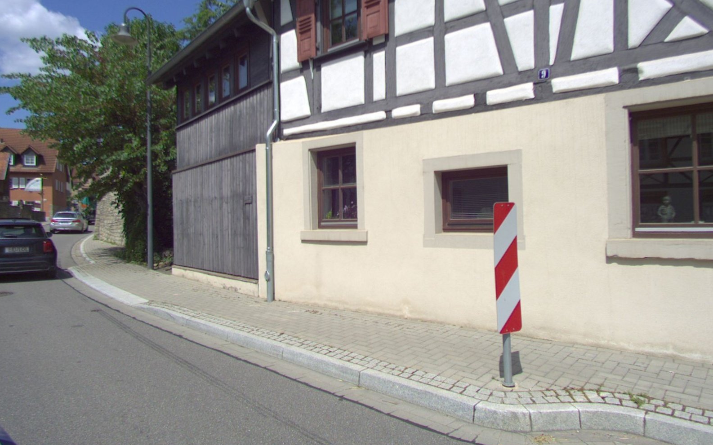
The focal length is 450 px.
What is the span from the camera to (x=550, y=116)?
4.63m

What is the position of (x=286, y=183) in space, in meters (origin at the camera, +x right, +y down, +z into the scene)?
(-1.11, -0.60, 7.05)

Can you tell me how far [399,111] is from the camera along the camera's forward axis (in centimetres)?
597

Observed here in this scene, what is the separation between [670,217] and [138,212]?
15.7m

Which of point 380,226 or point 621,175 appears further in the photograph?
point 380,226

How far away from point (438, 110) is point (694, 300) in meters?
3.22

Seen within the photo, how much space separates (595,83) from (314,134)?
3860 mm

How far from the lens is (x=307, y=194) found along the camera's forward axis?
6800 millimetres

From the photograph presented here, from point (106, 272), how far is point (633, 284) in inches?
482

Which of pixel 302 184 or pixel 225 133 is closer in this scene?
pixel 302 184

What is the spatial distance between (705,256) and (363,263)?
12.0 ft

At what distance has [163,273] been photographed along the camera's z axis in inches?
506

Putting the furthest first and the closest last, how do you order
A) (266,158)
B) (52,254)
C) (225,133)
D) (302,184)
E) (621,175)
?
(52,254)
(225,133)
(266,158)
(302,184)
(621,175)

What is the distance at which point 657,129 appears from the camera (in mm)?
4555

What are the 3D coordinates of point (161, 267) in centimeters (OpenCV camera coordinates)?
(-585, 133, 1337)

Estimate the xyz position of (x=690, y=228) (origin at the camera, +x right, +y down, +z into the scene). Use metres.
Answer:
(2.98, 0.05, 4.08)

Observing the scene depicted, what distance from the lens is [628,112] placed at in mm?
4194

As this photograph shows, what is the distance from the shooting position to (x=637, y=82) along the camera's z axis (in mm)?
4321

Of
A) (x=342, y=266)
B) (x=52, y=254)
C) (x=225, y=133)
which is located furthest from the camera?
(x=52, y=254)

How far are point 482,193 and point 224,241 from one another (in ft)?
17.2

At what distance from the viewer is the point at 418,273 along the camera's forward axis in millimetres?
5595

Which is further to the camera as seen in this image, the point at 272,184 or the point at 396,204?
the point at 272,184

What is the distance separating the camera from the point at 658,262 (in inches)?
161
